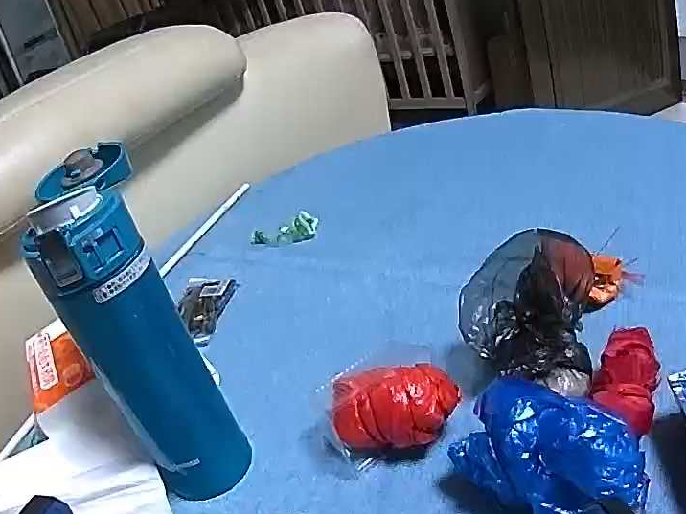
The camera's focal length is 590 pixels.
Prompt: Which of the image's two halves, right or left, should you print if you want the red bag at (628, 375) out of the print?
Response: left

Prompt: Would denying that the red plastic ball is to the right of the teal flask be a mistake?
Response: yes

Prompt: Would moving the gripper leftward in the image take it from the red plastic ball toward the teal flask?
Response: yes

